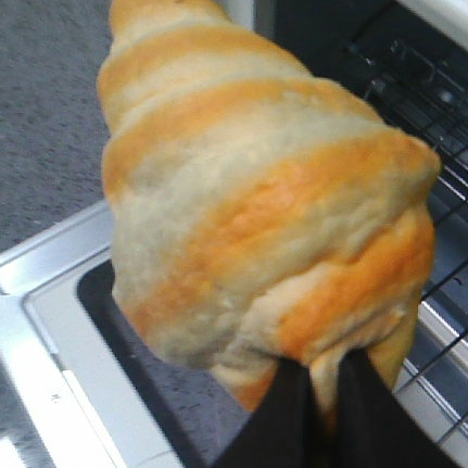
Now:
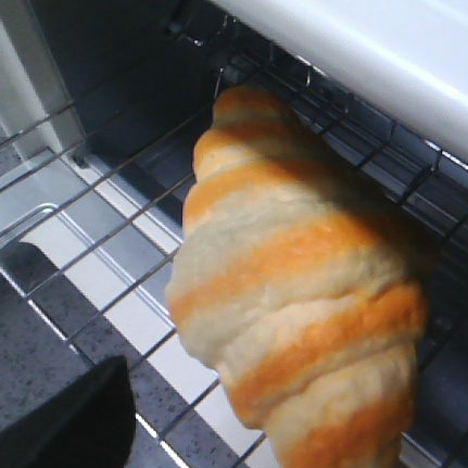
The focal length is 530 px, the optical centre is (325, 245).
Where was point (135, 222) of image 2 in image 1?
hidden
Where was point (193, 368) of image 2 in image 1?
hidden
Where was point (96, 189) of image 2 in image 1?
hidden
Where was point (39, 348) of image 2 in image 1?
hidden
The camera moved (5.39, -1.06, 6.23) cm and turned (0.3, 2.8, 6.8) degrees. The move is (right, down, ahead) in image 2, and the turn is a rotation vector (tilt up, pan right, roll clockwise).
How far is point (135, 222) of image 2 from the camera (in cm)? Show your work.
Same point in image 1: hidden, so can't triangulate
Depth by eye ≈ 24.4 cm
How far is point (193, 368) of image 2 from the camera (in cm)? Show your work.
Same point in image 1: hidden, so can't triangulate
Depth by eye ≈ 21.4 cm
